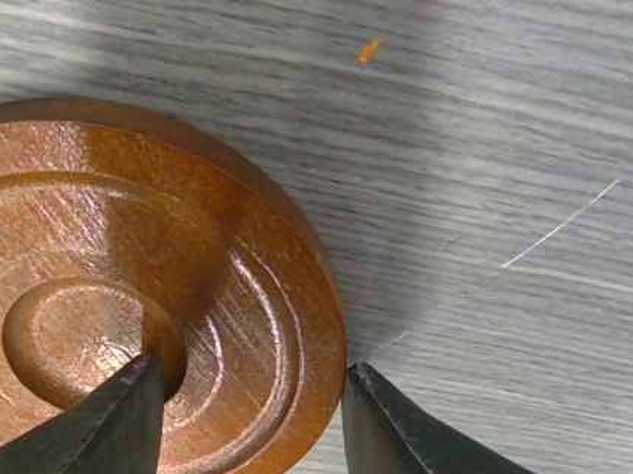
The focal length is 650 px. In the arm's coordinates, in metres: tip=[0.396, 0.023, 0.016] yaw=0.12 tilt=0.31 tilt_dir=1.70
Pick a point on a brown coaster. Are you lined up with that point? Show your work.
Brown coaster: at (72, 240)
Spot straight below the gripper: (250, 372)
Gap right in the image ≈ -0.035 m
Gap up in the image ≈ 0.036 m
Image right, in the arm's axes = (cos(yaw), sin(yaw)) = (cos(0.12), sin(0.12)) = (0.993, 0.120)
Image up, in the arm's axes = (-sin(yaw), cos(yaw)) = (-0.120, 0.993)
Move = gap right * image right + gap up * image up = -0.035 * (0.993, 0.120) + 0.036 * (-0.120, 0.993) = (-0.039, 0.032) m
Target = tip + move = (0.396, 0.023) + (-0.039, 0.032) = (0.357, 0.055) m
Length of the move = sqrt((-0.039)^2 + 0.032^2) = 0.050 m
Lined up (within 0.02 m)? 0.050 >= 0.02, so no
